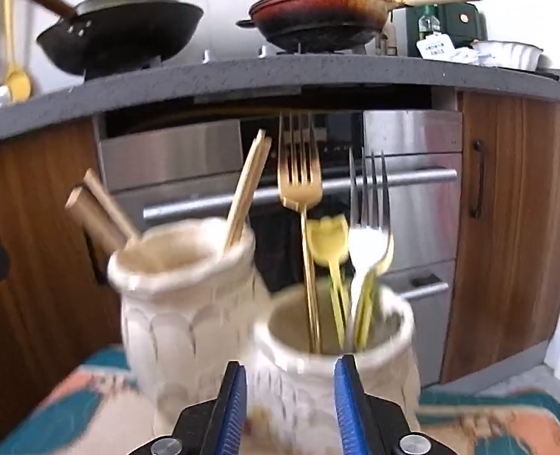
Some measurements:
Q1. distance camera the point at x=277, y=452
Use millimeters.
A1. 200 mm.

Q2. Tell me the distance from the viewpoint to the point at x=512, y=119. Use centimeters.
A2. 67.5 cm.

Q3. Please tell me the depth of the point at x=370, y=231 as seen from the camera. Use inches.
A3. 8.5 in.

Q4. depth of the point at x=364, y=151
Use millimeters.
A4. 613 mm.

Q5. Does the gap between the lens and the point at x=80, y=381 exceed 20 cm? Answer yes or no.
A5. Yes.

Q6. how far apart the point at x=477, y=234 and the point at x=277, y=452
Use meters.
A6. 0.671 m.

